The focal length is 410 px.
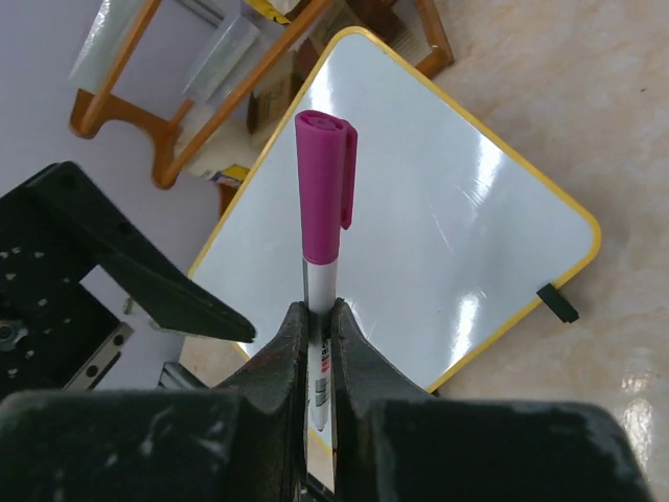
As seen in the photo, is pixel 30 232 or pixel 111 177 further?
pixel 111 177

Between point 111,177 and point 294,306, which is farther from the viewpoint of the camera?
point 111,177

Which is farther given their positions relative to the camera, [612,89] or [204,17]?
[204,17]

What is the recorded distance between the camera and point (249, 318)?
0.46 meters

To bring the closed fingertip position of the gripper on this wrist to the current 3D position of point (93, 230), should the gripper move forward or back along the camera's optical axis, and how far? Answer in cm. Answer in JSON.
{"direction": "forward", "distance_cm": 4.0}

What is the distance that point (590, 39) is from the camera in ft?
1.25

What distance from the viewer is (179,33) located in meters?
0.82

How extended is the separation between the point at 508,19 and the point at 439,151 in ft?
0.80

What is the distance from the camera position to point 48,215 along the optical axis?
191 millimetres

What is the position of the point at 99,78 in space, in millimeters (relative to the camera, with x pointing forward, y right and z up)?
(590, -342, 255)

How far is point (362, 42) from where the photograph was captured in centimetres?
34.6

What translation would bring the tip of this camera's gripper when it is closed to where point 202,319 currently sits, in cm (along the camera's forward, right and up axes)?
(5.1, -6.1, -1.2)

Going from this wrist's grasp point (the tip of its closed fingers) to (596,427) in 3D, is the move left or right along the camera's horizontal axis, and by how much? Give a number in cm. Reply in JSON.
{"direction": "right", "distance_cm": 2.5}

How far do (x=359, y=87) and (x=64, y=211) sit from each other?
10.07 inches

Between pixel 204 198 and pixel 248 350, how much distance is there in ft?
1.69

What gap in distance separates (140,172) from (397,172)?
62.8 centimetres

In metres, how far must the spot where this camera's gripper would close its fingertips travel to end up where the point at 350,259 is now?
0.24

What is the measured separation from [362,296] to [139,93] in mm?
659

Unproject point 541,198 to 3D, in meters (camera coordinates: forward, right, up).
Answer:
(0.308, 0.157, 0.043)

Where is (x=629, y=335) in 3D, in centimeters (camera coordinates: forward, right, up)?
(30.0, 21.9, -6.0)

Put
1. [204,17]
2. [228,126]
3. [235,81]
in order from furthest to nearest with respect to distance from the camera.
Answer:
[204,17] > [228,126] > [235,81]

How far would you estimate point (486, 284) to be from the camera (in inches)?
13.30

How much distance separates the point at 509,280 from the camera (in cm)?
32.9

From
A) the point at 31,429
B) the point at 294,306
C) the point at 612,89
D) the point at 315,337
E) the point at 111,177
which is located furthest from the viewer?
the point at 111,177

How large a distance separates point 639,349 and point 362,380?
30.5cm

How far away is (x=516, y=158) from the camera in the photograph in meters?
0.31

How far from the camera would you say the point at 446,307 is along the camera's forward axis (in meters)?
0.36
